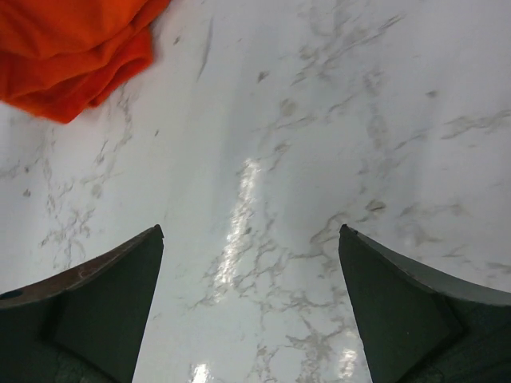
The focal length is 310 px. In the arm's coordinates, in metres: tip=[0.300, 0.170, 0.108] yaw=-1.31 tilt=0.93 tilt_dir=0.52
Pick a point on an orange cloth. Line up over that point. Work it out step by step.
Orange cloth: pixel (68, 51)
Going straight down, the gripper lands at: (290, 221)
Error right in the picture: about -0.161 m
Error up in the picture: about 0.132 m
Picture right, in the arm's axes = (cos(yaw), sin(yaw)) = (cos(-1.31), sin(-1.31)) = (0.258, -0.966)
Picture up, in the arm's axes = (-sin(yaw), cos(yaw)) = (0.966, 0.258)
Move = error right * picture right + error up * picture up = -0.161 * (0.258, -0.966) + 0.132 * (0.966, 0.258) = (0.086, 0.190) m
Target = tip + move = (0.300, 0.170) + (0.086, 0.190) = (0.386, 0.360) m
Distance to move = sqrt(0.086^2 + 0.190^2) = 0.209 m
Lined up already (within 0.02 m)? 0.209 >= 0.02, so no
